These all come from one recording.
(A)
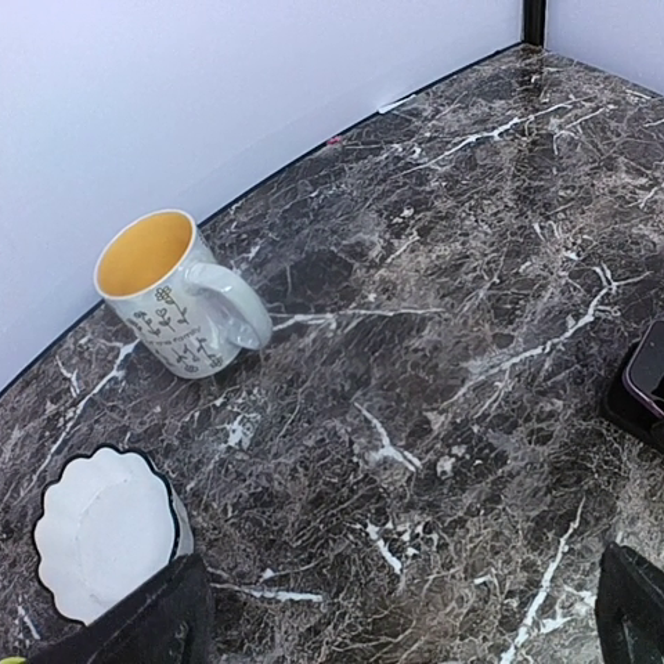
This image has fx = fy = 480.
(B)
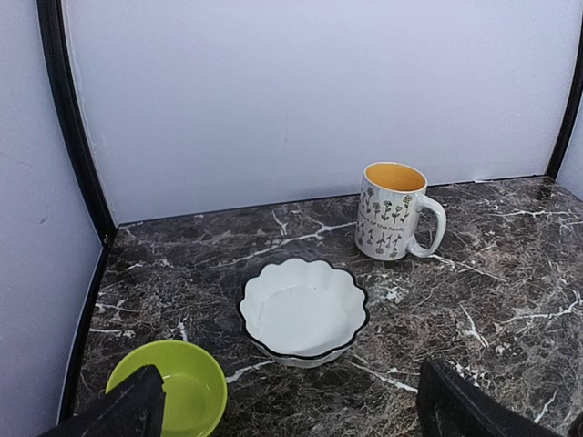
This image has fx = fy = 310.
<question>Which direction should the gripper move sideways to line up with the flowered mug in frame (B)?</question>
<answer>right</answer>
